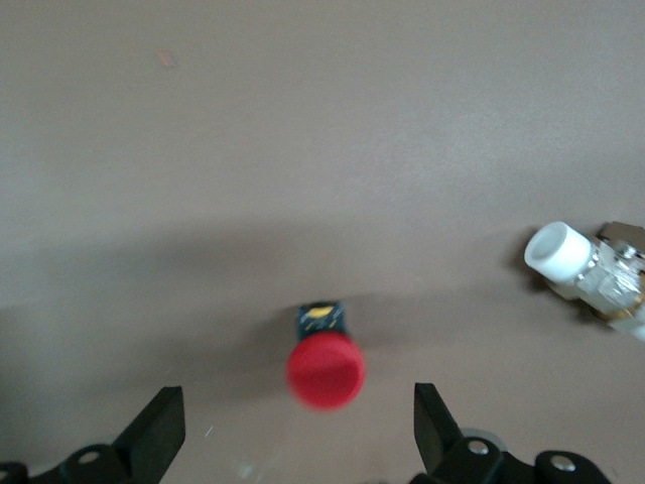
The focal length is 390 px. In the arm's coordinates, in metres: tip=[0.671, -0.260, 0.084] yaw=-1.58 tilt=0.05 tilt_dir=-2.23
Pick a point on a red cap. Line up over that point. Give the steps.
Red cap: pixel (326, 371)
Spot straight below the gripper: (302, 364)
Gap right in the picture ~ 0.012 m
Gap up in the picture ~ -0.004 m
Picture right, in the arm's axes = (cos(yaw), sin(yaw)) = (cos(-1.58), sin(-1.58)) = (-0.009, -1.000)
Picture up, in the arm's axes = (-sin(yaw), cos(yaw)) = (1.000, -0.009)
Move = gap right * picture right + gap up * picture up = 0.012 * (-0.009, -1.000) + (-0.004) * (1.000, -0.009) = (-0.004, -0.012) m
Goal = tip + move = (0.671, -0.260) + (-0.004, -0.012) = (0.667, -0.272) m
Distance to move = sqrt((-0.004)**2 + (-0.012)**2) = 0.013 m
Lined up before the move (within 0.02 m)? 0.013 < 0.02, so yes
